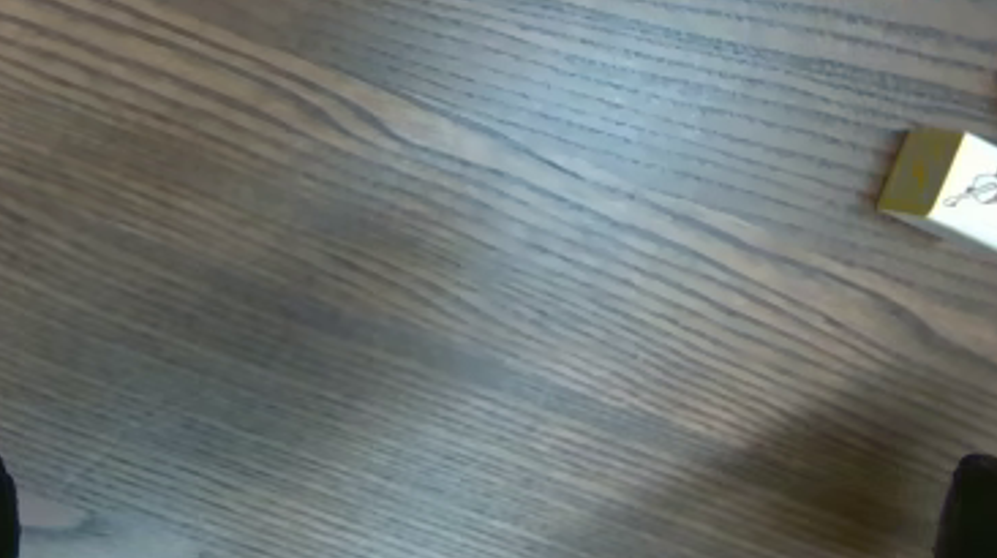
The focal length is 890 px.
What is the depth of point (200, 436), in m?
0.29
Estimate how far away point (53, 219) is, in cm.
27.7
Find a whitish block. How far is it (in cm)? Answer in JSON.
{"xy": [960, 186], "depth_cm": 27.2}
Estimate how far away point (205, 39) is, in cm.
27.7
